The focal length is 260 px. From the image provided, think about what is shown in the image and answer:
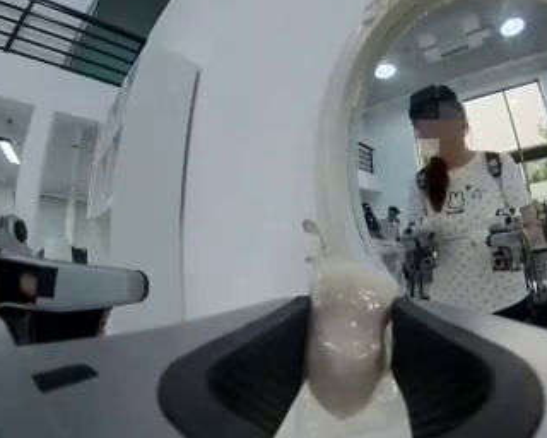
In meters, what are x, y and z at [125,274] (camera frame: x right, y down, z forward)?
(-0.107, 0.042, 0.188)

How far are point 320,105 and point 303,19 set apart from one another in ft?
0.915

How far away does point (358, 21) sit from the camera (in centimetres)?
35.4

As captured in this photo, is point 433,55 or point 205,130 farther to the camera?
point 205,130

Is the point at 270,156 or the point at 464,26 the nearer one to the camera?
the point at 464,26

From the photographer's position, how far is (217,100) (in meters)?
0.850

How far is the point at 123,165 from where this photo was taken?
87.8 centimetres

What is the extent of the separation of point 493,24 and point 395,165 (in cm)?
27.7

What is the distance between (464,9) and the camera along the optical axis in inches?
9.67

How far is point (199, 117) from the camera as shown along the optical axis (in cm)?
97.3

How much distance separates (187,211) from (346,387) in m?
0.949

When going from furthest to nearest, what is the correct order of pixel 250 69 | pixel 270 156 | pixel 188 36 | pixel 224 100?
pixel 188 36 > pixel 224 100 > pixel 250 69 > pixel 270 156

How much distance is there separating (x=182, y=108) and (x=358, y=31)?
85.2cm

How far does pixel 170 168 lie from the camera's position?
3.231 ft

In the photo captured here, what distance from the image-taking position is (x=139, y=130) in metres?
0.909

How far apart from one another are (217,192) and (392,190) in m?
0.552

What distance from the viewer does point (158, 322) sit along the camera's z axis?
36.29 inches

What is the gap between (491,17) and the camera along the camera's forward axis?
0.218m

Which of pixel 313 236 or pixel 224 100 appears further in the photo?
pixel 224 100

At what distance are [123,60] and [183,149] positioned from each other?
2.990 meters

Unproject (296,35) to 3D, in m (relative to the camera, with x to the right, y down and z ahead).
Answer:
(0.034, -0.443, 0.534)

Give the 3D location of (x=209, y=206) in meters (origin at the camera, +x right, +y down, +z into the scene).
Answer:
(-0.201, -0.037, 0.836)

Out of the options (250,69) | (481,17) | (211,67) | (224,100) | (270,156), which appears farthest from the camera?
(211,67)
